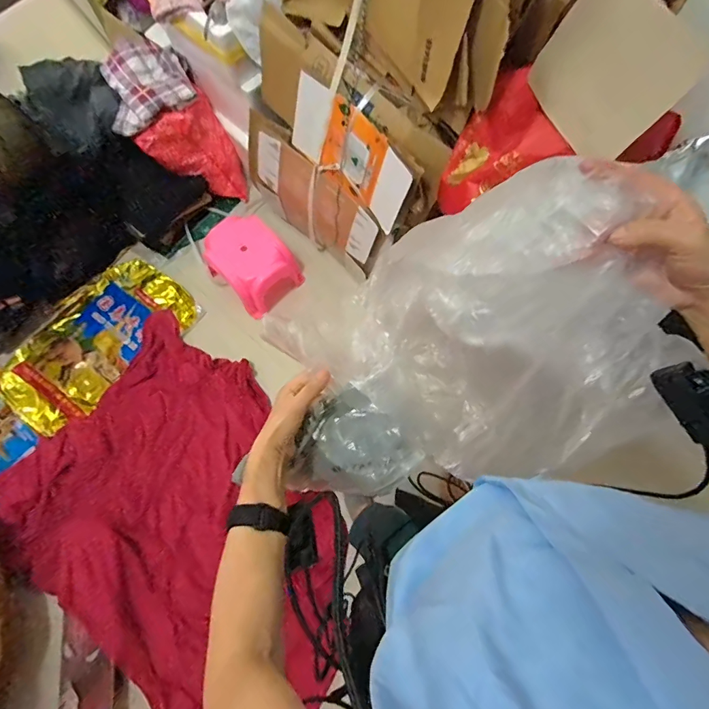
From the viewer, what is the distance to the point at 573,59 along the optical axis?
0.717 m

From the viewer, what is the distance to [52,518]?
1.177m

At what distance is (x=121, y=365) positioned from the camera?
4.511 ft

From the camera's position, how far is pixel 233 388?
133.9 cm

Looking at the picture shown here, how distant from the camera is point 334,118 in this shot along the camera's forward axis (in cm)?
100.9

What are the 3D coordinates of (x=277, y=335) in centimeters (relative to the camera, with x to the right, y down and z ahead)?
(-9.8, -2.5, 51.1)

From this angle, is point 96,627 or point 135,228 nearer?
point 96,627

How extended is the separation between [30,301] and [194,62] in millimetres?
969

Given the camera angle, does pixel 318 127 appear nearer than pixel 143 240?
Yes

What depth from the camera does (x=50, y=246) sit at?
4.312ft

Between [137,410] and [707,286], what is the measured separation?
143.1cm

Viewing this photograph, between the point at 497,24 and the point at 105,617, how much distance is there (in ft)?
5.531

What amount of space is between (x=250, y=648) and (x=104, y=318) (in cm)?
139.2

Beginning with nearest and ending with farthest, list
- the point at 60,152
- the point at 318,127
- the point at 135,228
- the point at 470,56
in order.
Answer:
1. the point at 470,56
2. the point at 318,127
3. the point at 60,152
4. the point at 135,228

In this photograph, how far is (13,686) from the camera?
1060 millimetres

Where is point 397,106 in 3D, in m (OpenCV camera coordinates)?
(0.102, -0.585, 0.944)

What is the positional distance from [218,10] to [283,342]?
3.469 feet

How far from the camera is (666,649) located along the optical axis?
0.157 meters

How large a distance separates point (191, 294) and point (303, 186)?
63.1cm

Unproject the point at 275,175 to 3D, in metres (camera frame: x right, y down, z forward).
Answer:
(-0.249, -0.569, 1.271)

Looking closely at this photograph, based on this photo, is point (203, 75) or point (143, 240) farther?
point (143, 240)

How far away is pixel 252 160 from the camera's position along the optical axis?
1.336 m

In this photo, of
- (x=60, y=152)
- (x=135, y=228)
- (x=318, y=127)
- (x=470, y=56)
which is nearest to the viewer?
(x=470, y=56)
